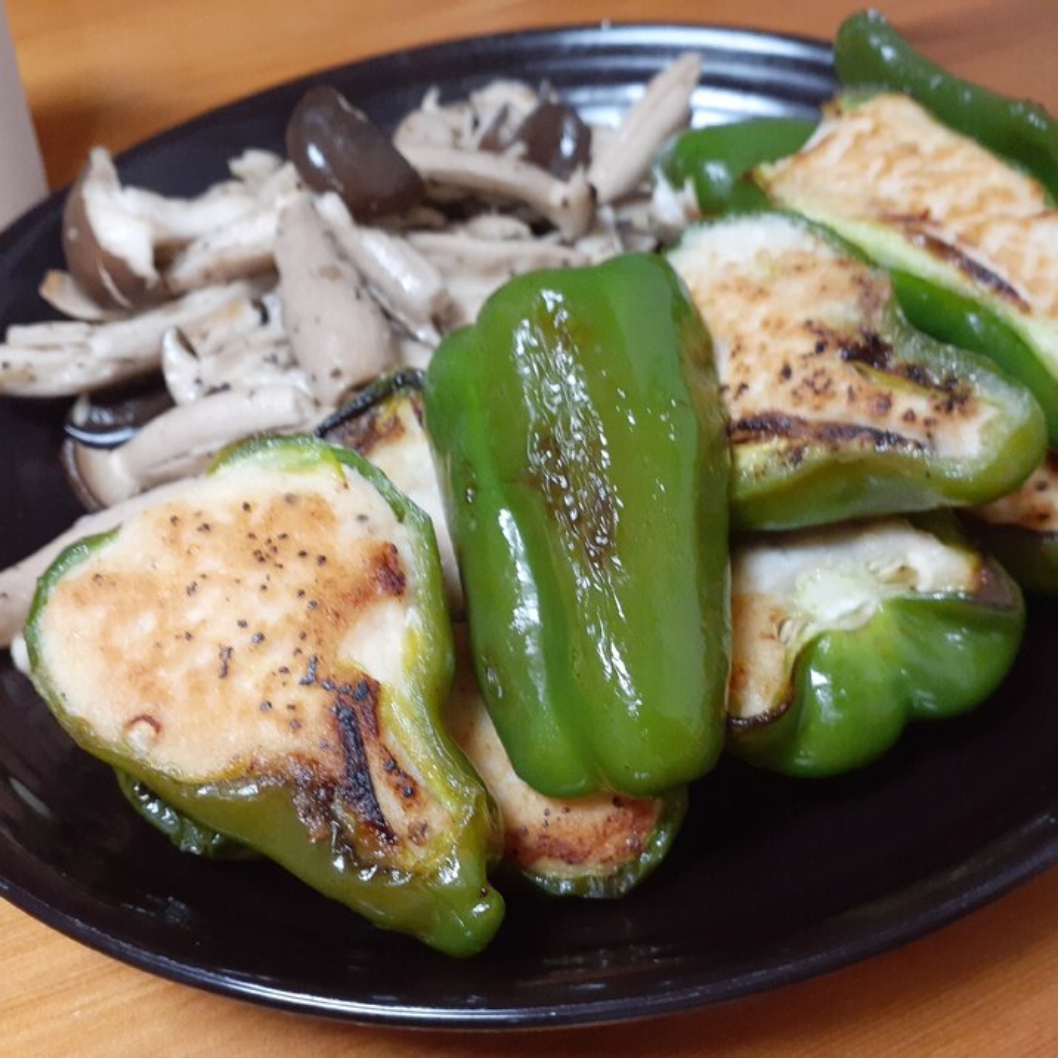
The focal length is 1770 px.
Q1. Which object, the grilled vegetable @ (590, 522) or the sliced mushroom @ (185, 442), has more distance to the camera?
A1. the sliced mushroom

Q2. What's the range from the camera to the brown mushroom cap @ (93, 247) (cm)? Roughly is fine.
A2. approx. 30cm

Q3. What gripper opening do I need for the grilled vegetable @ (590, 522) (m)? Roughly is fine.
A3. approx. 0.03m

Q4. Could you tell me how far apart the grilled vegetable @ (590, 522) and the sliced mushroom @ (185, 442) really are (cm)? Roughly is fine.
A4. approx. 9cm

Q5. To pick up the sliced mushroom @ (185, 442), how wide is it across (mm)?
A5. approx. 11mm

